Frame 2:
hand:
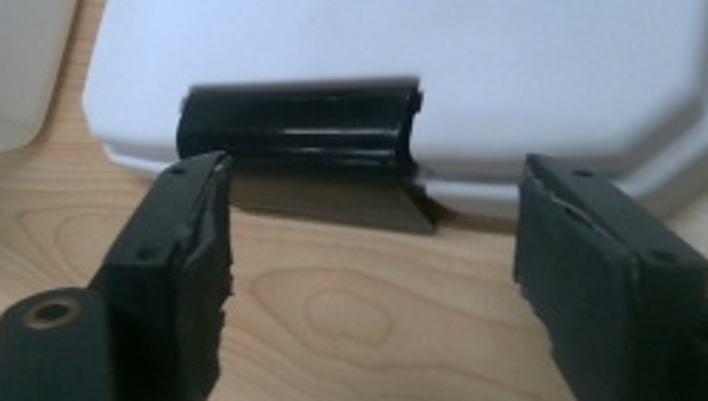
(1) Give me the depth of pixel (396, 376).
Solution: Approx. 14.6 cm.
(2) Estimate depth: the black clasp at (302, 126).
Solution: Approx. 14.1 cm.
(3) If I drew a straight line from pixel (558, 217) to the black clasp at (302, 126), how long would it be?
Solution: Approx. 7.2 cm.
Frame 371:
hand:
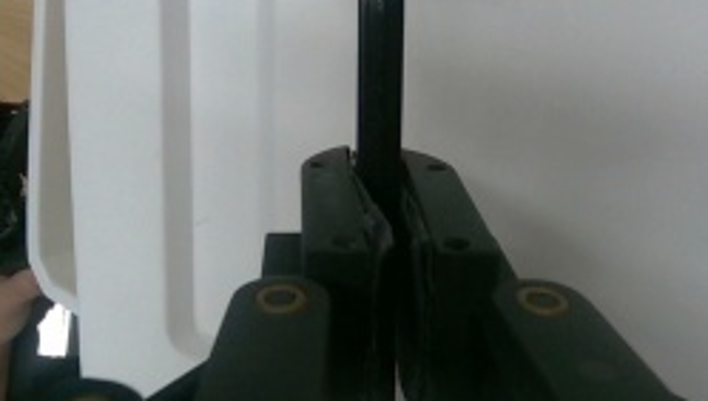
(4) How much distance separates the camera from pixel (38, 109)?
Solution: Approx. 25.8 cm.
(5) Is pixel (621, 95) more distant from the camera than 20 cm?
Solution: No.
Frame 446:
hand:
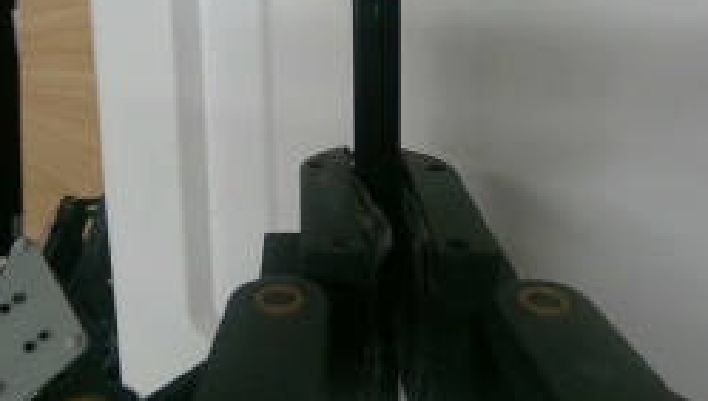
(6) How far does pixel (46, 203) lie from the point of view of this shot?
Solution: Approx. 42.3 cm.
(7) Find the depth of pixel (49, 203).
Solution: Approx. 42.2 cm.
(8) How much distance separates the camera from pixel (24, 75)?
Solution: Approx. 40.7 cm.
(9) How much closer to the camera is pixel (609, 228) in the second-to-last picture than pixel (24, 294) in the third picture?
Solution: 15.5 cm.
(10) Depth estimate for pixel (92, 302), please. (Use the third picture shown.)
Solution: Approx. 30.5 cm.
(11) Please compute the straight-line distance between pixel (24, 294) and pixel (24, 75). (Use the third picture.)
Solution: Approx. 20.8 cm.
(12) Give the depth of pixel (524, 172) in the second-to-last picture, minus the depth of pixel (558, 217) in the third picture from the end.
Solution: 3.1 cm.
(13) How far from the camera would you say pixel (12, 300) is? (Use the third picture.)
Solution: Approx. 26.3 cm.
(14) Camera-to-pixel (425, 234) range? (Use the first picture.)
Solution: Approx. 15.0 cm.
